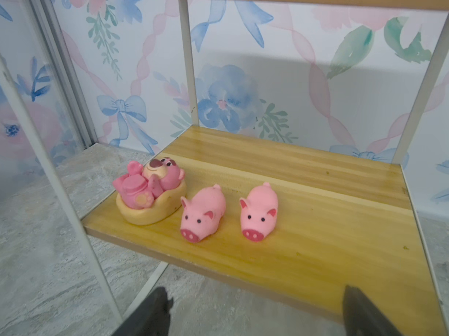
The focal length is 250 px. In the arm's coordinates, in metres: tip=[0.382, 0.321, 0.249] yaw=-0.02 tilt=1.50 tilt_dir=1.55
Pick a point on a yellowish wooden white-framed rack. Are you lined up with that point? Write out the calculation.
Yellowish wooden white-framed rack: at (323, 241)
Where the gripper would land if it went straight down: below the image
Offset right in the image ≈ 0.053 m
Offset up in the image ≈ 0.093 m
Image right, in the arm's axes = (cos(yaw), sin(yaw)) = (cos(-0.02), sin(-0.02)) = (1.000, -0.020)
Image up, in the arm's axes = (-sin(yaw), cos(yaw)) = (0.020, 1.000)
Move = offset right × image right + offset up × image up = 0.053 × (1.000, -0.020) + 0.093 × (0.020, 1.000) = (0.055, 0.092) m
Target = tip + move = (0.382, 0.321) + (0.055, 0.092) = (0.437, 0.413) m
Distance to move = √(0.055² + 0.092²) = 0.107 m
Lined up (within 0.02 m)? 0.107 ≥ 0.02, so no
